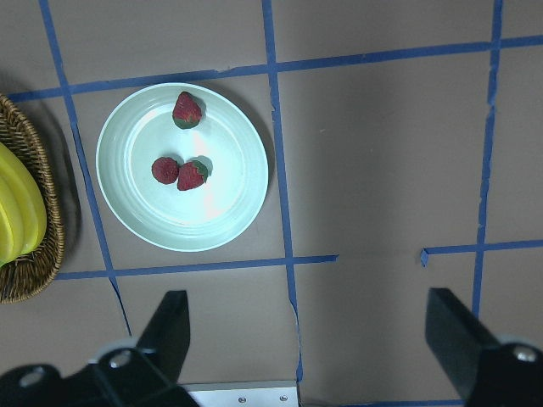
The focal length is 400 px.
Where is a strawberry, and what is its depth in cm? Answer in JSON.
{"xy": [187, 112], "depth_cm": 42.0}
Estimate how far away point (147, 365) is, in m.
0.10
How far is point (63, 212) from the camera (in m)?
0.50
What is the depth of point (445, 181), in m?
0.47
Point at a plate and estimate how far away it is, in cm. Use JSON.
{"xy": [198, 220], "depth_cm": 48.5}
